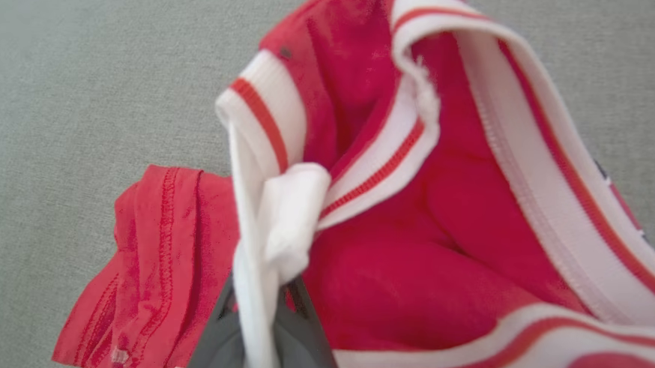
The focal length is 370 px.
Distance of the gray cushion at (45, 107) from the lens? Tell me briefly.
Depth: 0.298 meters.
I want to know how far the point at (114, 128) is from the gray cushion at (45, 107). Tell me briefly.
Somewhere around 0.102 meters.
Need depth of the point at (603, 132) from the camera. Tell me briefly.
The point at (603, 132) sits about 0.179 meters away.
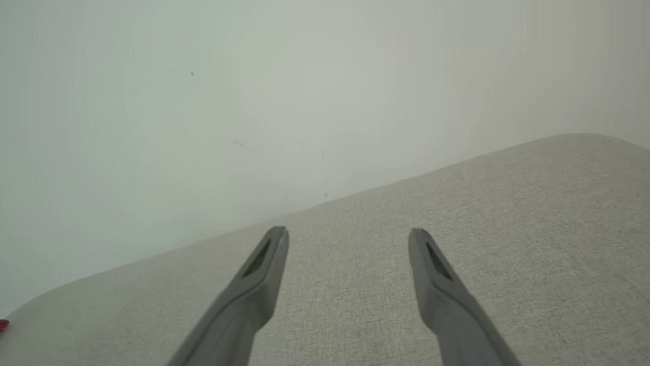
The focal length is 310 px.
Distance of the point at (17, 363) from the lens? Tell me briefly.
Depth: 0.410 meters.
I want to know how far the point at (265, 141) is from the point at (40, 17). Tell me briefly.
Somewhere around 0.450 meters.
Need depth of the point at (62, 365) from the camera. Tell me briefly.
The point at (62, 365) sits about 0.357 meters away.
